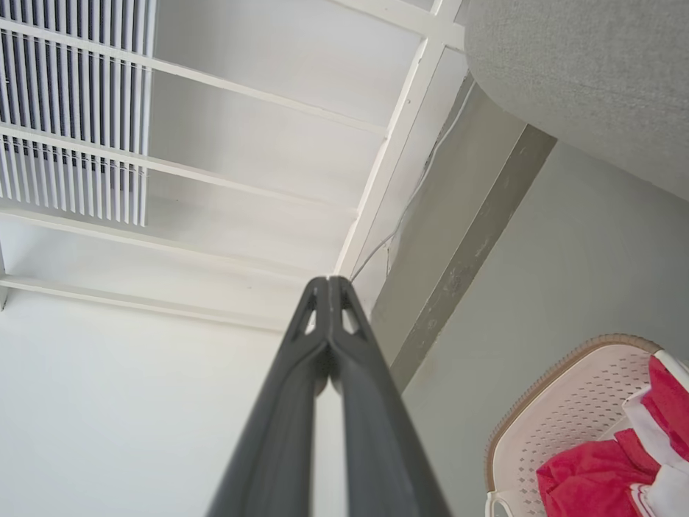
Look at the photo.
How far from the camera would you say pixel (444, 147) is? about 86.6 centimetres
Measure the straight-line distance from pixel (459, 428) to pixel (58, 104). about 101.5 centimetres
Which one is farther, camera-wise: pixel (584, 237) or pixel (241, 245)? pixel (241, 245)
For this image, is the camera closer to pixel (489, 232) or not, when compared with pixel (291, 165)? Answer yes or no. yes
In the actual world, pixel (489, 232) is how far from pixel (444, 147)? about 25.9 centimetres
